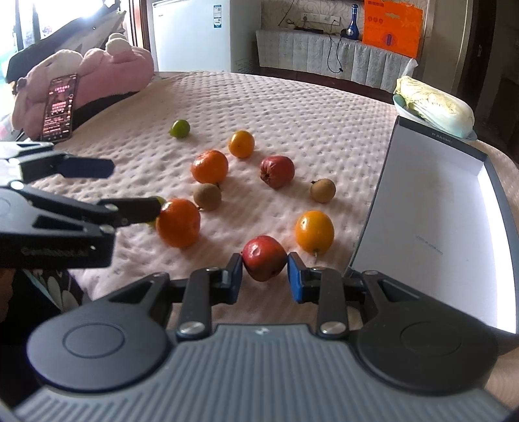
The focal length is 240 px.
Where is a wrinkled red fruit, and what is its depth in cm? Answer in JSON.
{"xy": [263, 255], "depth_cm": 13.8}
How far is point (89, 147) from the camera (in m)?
0.323
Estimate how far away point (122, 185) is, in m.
0.252
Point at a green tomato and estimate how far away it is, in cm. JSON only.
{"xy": [181, 128], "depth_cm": 32.0}
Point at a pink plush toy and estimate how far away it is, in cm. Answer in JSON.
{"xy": [123, 69], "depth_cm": 41.6}
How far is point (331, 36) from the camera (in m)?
1.422
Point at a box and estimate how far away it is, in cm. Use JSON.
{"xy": [392, 25], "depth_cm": 112.2}
